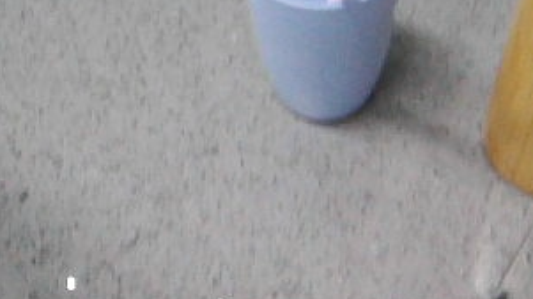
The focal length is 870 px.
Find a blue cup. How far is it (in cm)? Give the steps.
Pixel: (323, 46)
Edge pixels: (250, 5), (395, 5)
Span in the image = 395 - 250 = 145 px
Physical span ≈ 6.8 cm
Depth = focal length · physical span / span in the image = 870 · 6.8 / 145 = 40.8 cm
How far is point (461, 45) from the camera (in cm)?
51.0
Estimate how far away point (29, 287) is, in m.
0.421
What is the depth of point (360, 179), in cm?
45.7
